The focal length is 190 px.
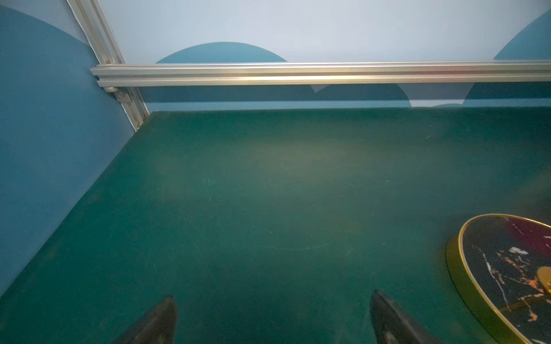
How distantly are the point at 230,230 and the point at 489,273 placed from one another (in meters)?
0.26

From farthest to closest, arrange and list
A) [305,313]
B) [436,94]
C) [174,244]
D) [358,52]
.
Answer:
1. [436,94]
2. [358,52]
3. [174,244]
4. [305,313]

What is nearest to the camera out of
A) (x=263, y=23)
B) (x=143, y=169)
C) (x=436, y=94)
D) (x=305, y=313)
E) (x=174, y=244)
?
(x=305, y=313)

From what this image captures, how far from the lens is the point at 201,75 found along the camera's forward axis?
1.211 ft

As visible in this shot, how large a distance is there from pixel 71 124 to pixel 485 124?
76.0 cm

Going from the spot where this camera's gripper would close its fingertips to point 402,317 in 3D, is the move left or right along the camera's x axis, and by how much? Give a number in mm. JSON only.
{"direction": "right", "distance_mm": 51}

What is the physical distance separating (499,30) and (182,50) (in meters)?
0.61

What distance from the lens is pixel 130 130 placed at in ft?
1.36

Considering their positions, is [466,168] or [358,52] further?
[358,52]

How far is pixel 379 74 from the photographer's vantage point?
376 mm

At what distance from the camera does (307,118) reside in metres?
0.40

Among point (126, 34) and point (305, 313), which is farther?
point (126, 34)

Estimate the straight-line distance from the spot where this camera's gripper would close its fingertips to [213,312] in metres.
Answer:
0.11

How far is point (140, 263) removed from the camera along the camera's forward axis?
205mm

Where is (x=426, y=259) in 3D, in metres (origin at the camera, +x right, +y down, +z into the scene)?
(0.165, 0.067, 0.205)

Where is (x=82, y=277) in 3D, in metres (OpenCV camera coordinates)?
(-0.191, 0.081, 0.195)

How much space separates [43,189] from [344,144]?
457 mm

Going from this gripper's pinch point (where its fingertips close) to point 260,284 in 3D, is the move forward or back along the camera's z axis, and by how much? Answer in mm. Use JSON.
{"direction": "forward", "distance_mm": 96}

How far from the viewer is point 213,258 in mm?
207

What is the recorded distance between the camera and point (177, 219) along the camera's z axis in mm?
240

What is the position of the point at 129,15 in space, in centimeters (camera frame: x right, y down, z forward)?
(-24.9, -28.9, 34.2)

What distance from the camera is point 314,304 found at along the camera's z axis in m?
0.18

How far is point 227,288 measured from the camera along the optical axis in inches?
7.41

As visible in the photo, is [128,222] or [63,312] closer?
[63,312]

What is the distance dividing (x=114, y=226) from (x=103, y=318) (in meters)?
0.10

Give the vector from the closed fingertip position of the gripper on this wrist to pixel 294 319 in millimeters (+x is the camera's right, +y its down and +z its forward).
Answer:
(21, 55, 77)

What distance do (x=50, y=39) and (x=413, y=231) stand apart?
0.56 metres
